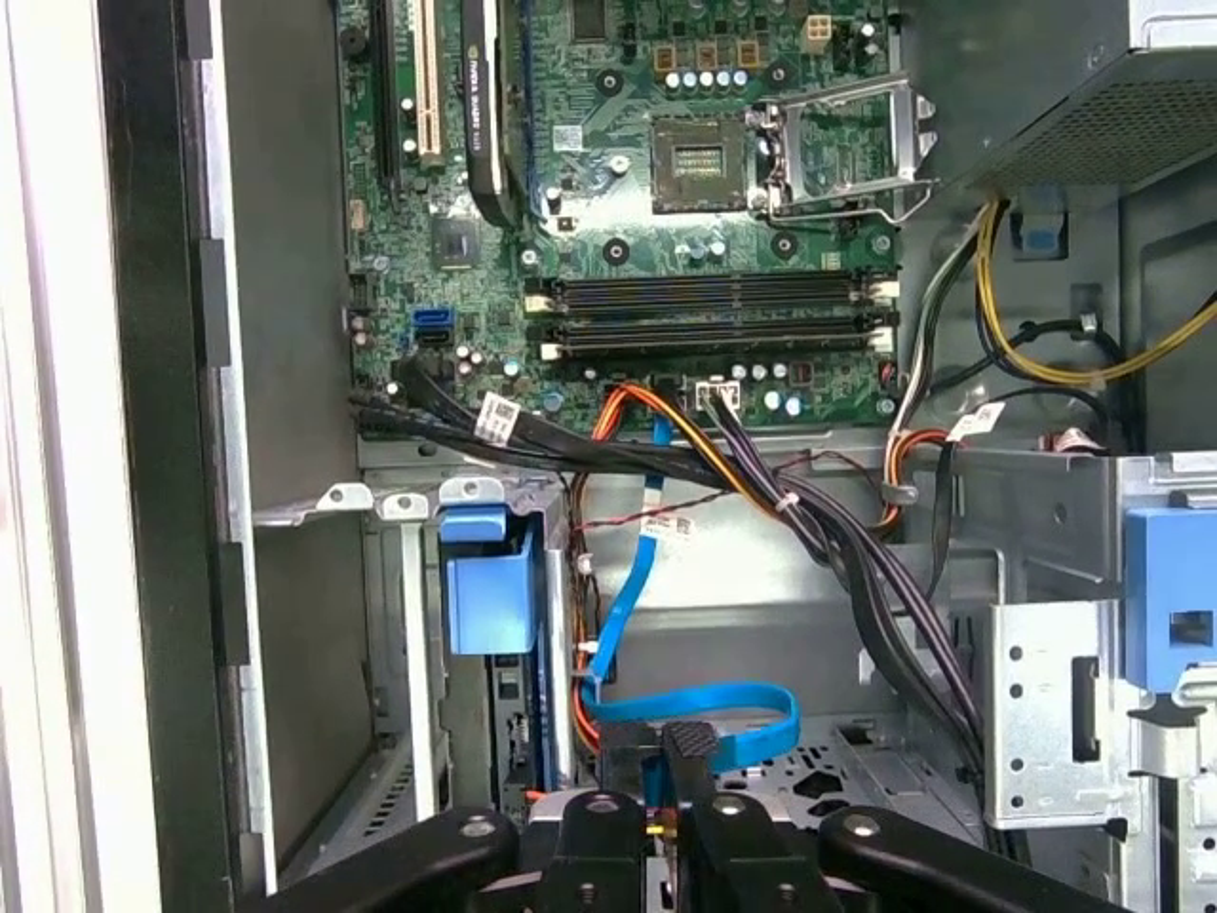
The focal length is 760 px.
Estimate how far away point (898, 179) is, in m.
0.32
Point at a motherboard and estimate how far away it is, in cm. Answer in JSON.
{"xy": [567, 166], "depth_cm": 33.8}
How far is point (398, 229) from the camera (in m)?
0.34
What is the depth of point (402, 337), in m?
0.34
